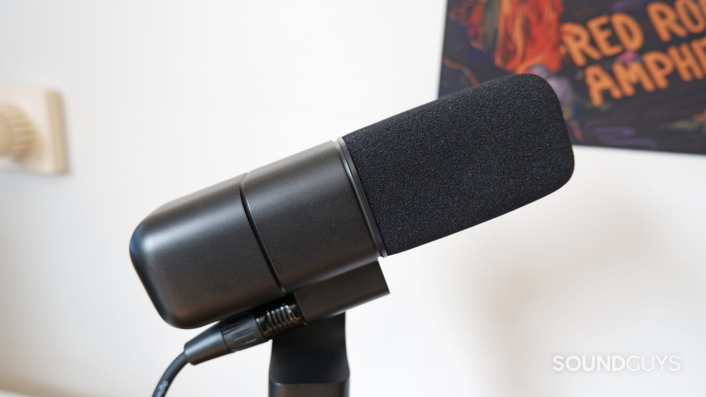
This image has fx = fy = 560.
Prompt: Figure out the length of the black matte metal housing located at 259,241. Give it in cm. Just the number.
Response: 9.4

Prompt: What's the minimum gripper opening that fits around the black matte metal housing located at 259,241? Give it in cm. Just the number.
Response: 5.1

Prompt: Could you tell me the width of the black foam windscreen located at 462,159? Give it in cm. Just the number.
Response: 5.0

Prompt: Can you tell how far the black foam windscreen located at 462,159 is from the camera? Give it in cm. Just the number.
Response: 21.3

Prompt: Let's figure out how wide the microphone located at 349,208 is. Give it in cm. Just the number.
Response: 6.4

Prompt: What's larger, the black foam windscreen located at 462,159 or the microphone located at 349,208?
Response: microphone

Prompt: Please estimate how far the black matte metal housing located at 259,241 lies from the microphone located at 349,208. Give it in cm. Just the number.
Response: 3.8

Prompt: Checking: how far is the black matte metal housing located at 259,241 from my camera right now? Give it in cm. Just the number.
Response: 22.2

